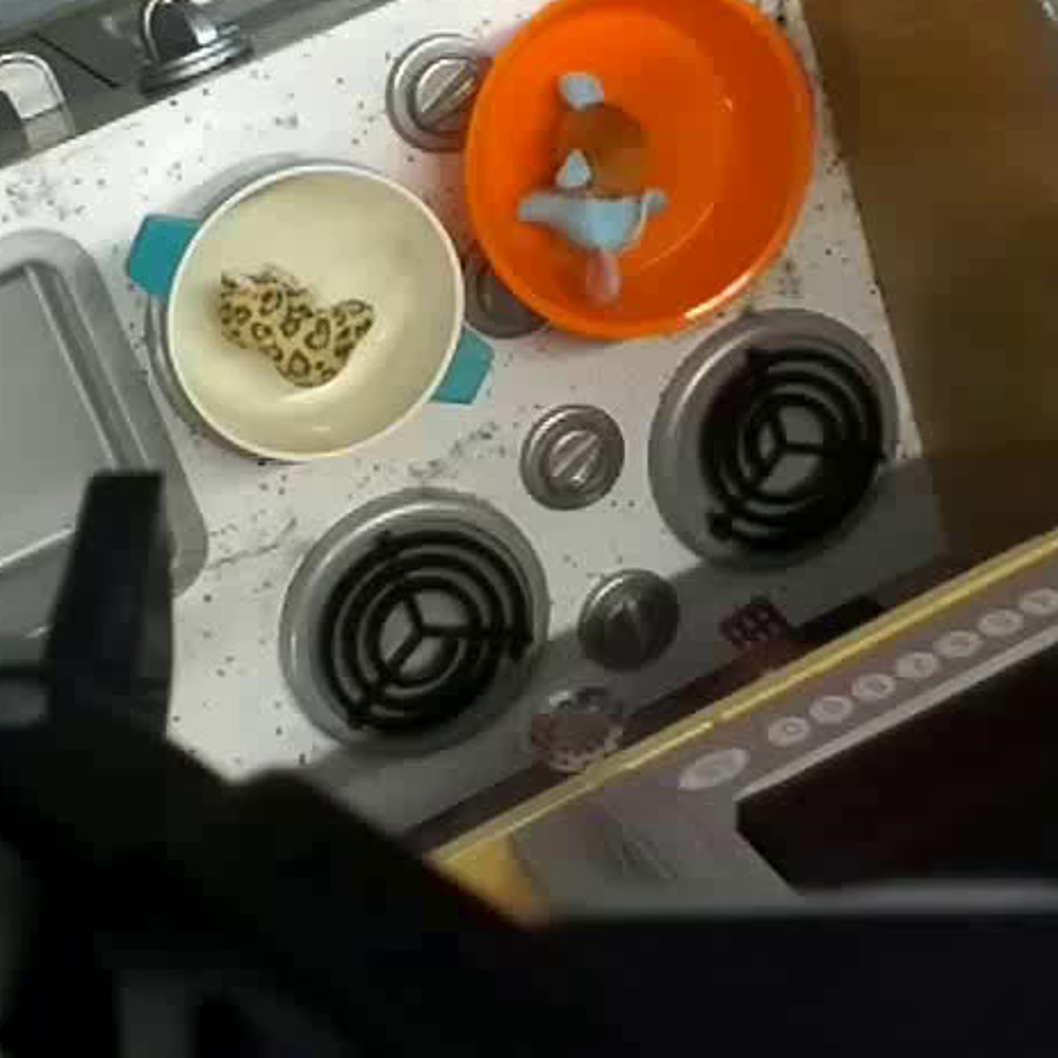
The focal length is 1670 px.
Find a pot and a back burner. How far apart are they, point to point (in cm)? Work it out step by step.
Pot: at (350, 229), depth ≈ 73.1 cm
Back burner: at (413, 621), depth ≈ 82.2 cm
Gap in the image plane ≈ 19.0 cm
Depth gap = 82.2 - 73.1 = 9.1 cm
Distance = √(gap in the image plane² + depth gap²) = √(19.0² + 9.1²) = 21.1 cm
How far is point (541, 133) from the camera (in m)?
0.745
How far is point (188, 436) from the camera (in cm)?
77.4
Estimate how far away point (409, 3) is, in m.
0.739
